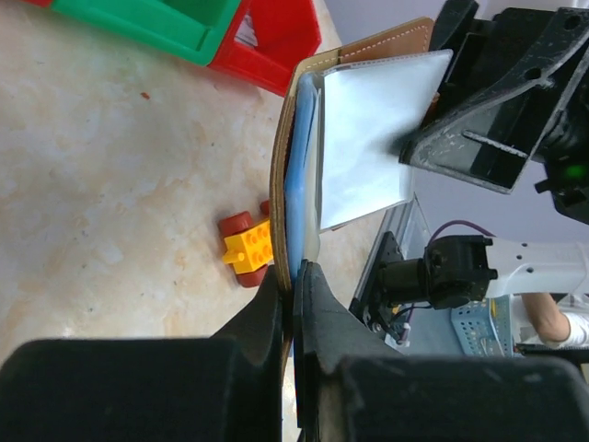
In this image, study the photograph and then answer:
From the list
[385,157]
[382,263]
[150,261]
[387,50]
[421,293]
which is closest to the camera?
[387,50]

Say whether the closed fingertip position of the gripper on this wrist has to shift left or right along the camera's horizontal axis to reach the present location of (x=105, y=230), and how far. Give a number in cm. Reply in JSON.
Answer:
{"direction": "left", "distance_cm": 12.0}

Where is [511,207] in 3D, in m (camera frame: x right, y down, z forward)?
(0.429, -0.027, 0.781)

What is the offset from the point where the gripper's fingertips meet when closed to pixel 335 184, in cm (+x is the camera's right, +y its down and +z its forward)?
(1.8, -3.6, 3.6)

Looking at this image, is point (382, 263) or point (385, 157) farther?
point (382, 263)

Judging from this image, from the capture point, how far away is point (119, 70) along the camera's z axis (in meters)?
0.283

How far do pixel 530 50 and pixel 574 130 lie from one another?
10.3 cm

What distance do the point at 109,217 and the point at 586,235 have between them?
0.833m

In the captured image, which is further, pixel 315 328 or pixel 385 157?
pixel 385 157

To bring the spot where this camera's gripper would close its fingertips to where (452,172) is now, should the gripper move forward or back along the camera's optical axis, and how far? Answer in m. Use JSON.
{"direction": "forward", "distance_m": 0.065}

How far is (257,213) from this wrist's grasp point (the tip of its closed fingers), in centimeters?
24.0

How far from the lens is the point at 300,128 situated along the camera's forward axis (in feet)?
0.405

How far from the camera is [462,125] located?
0.203 meters

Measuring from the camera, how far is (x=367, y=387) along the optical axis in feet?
0.107

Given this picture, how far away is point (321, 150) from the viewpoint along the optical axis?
168 mm

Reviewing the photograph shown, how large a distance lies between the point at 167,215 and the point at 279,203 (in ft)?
0.655

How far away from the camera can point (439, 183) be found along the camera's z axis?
814 millimetres

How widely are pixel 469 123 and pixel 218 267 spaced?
0.705ft

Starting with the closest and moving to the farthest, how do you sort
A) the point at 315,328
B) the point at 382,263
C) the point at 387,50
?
the point at 315,328, the point at 387,50, the point at 382,263

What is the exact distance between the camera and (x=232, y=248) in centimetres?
32.3

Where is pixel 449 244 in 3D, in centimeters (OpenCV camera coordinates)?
(20.0, 3.0, 51.1)

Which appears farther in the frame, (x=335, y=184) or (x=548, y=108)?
(x=548, y=108)

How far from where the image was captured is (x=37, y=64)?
23.5 cm

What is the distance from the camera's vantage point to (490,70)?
23.9cm

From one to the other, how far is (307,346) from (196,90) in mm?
315

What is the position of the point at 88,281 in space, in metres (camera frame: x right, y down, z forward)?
(-0.122, 0.036, 0.235)

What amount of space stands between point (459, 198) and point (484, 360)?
0.846 meters
